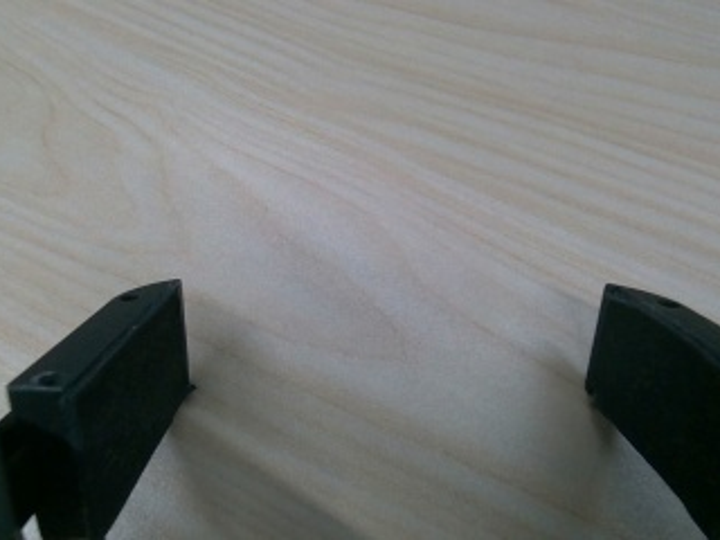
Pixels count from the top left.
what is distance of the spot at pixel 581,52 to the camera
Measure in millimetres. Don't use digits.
One hundred fifty-four millimetres
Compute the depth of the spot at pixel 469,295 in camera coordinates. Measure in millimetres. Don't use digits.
One hundred twelve millimetres
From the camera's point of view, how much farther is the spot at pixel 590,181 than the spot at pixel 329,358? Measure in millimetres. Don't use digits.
Twenty-six millimetres
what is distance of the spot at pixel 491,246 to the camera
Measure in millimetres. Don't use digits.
One hundred eighteen millimetres
